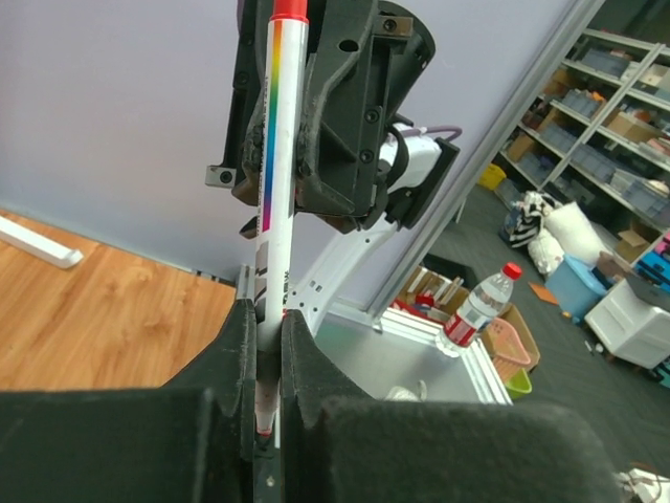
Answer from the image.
estimated depth of the marker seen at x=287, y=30 - 12 cm
